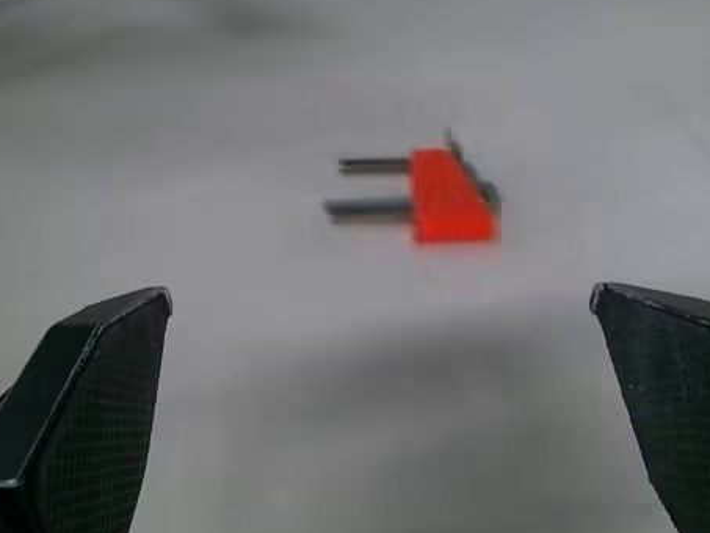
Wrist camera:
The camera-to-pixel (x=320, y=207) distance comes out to 9.4 inches.
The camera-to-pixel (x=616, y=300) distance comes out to 3.9 inches.
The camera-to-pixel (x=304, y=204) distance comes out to 9.4 inches.
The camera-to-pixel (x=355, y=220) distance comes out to 9.3 inches.
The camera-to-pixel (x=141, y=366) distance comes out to 3.3 inches.
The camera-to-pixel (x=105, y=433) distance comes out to 2.8 inches.
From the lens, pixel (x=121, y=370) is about 3.0 inches away.
